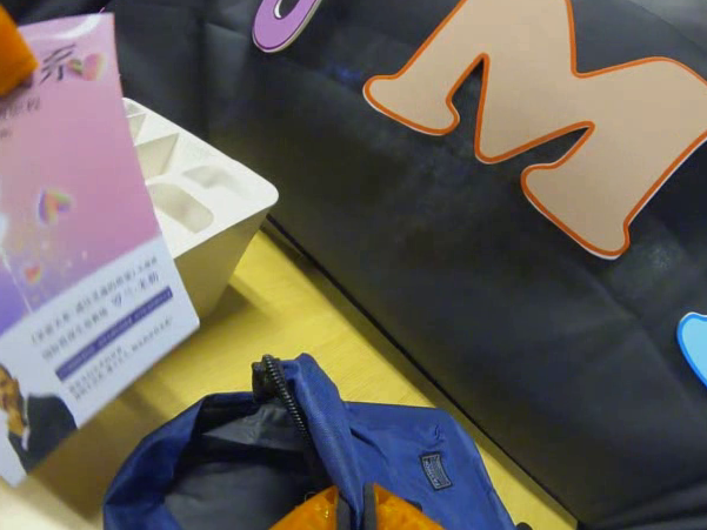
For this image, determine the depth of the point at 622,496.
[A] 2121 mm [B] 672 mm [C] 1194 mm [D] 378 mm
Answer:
D
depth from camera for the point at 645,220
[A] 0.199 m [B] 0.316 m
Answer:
B
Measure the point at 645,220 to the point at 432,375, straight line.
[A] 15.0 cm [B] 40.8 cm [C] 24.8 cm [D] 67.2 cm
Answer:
B
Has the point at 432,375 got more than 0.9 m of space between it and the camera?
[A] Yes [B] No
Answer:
B
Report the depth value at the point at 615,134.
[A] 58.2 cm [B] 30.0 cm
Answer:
B
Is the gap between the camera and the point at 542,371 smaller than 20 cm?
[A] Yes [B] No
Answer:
B
